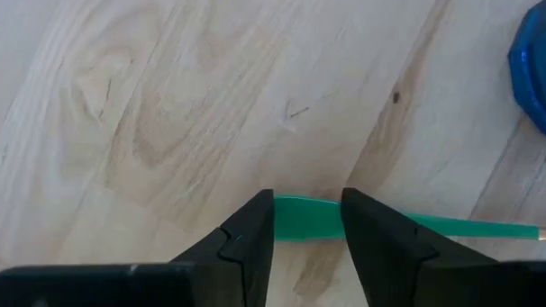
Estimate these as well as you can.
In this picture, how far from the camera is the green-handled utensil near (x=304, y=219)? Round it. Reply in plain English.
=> The depth is 4 in.
